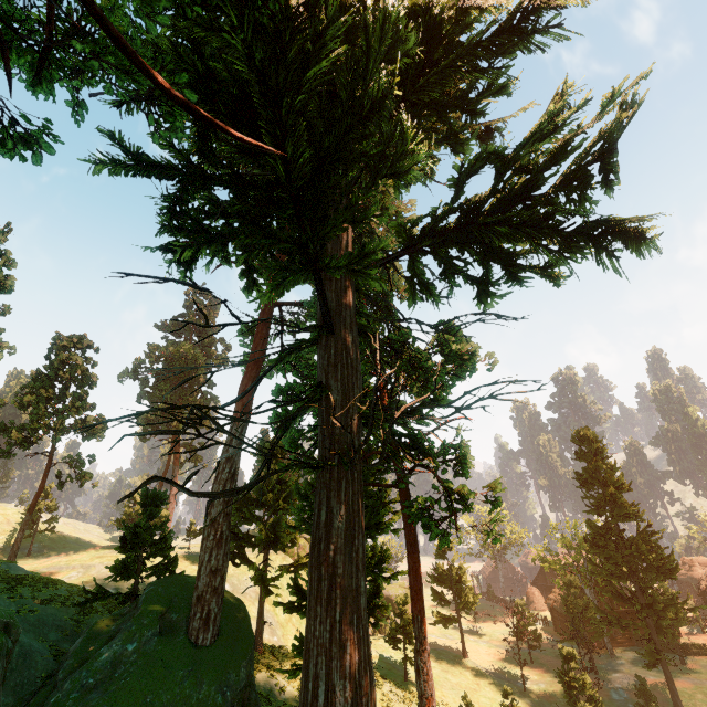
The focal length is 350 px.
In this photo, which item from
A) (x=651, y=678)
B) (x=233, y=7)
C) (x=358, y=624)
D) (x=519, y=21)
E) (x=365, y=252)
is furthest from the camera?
(x=651, y=678)

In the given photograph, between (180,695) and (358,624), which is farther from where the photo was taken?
(180,695)

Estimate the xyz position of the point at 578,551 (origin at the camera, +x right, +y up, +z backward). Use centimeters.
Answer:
(2788, -2459, -4384)

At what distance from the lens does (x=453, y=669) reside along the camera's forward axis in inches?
1350

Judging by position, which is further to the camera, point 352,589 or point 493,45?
point 493,45

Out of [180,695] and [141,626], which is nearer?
[180,695]

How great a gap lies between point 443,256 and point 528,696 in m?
42.4

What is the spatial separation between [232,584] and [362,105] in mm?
44106

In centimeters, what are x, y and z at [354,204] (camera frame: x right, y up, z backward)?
(1, 395, -940)

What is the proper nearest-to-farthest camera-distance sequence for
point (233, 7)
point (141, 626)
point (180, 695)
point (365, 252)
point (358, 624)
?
1. point (233, 7)
2. point (358, 624)
3. point (365, 252)
4. point (180, 695)
5. point (141, 626)

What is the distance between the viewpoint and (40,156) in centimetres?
518

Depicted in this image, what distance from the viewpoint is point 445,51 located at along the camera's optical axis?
1241 cm

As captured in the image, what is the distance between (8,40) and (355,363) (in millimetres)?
9116

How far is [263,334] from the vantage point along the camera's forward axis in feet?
89.7

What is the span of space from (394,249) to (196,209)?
1136cm

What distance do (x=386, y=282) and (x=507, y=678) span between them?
4275 centimetres

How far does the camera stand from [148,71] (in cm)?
379

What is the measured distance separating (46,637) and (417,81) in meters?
31.6

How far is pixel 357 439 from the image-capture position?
1013 cm

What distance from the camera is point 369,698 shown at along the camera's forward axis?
7.32m

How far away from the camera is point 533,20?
467 inches

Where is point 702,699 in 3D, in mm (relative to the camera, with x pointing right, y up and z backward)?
(31273, -31074, -31719)

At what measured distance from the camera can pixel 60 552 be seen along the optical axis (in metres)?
47.1
